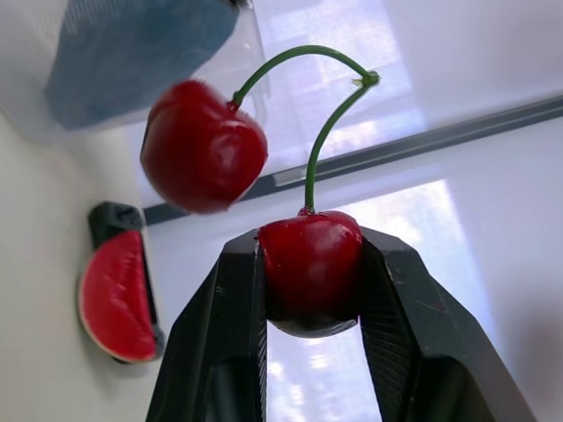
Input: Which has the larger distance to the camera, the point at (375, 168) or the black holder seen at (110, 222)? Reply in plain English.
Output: the point at (375, 168)
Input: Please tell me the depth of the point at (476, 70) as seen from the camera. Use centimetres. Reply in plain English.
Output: Approximately 82.0 cm.
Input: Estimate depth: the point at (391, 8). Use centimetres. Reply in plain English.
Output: It's roughly 83.8 cm from the lens.
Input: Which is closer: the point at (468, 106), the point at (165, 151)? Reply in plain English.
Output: Looks like the point at (165, 151).
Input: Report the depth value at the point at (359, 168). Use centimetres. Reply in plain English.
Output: Estimated at 79.5 cm.
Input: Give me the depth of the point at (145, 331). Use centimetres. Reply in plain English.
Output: I'd estimate 38.9 cm.
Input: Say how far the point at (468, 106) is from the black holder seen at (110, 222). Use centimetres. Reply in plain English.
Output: Approximately 73.6 cm.
